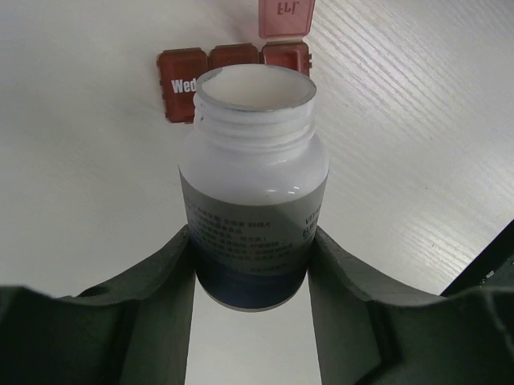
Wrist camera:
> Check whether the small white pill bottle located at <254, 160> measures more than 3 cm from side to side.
yes
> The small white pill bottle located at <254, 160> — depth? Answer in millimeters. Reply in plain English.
The depth of the small white pill bottle located at <254, 160> is 88 mm.
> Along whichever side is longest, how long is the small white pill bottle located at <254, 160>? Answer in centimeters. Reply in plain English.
Measured end to end, the small white pill bottle located at <254, 160> is approximately 9.1 cm.
